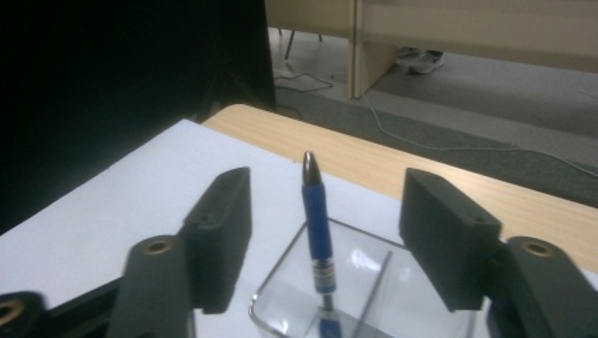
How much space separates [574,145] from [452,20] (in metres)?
0.761

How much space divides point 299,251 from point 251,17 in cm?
126.1

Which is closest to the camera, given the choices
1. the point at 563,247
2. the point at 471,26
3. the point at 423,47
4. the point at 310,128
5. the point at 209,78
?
the point at 563,247

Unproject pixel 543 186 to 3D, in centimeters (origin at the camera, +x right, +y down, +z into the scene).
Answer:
(94.4, 6.8, 117.1)

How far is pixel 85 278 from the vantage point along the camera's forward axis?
0.855 ft

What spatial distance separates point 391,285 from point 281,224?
152 mm

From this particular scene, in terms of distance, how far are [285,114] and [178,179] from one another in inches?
54.72

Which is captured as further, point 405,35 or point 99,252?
point 405,35

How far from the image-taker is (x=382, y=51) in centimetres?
177.6

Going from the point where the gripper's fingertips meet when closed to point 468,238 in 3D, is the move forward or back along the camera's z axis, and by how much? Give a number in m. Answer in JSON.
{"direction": "back", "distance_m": 0.043}

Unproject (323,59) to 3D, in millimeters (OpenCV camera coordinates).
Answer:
(179, -776, 2175)

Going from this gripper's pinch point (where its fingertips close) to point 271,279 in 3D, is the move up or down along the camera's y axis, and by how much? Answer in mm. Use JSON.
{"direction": "down", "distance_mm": 43}

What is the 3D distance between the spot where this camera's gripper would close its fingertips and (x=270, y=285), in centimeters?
5.6

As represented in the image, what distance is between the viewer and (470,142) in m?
1.390

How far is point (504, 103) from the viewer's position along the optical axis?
1594 mm

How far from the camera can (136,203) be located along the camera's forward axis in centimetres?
32.3

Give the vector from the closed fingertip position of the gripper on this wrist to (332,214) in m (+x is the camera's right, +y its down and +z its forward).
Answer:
(0.023, 0.037, 0.179)

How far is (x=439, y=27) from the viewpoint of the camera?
4.234 feet

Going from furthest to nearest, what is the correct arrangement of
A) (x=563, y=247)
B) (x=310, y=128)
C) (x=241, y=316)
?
(x=310, y=128) > (x=563, y=247) > (x=241, y=316)

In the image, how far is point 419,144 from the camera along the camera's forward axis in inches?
55.72

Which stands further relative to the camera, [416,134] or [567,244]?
[416,134]

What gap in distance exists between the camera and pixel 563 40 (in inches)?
43.10

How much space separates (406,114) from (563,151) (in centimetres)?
67.1

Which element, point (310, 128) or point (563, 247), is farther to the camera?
point (310, 128)

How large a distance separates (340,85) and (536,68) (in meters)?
1.185

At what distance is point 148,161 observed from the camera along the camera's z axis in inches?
14.79

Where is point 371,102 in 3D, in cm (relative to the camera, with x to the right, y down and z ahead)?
(40.9, -37.5, 171.5)
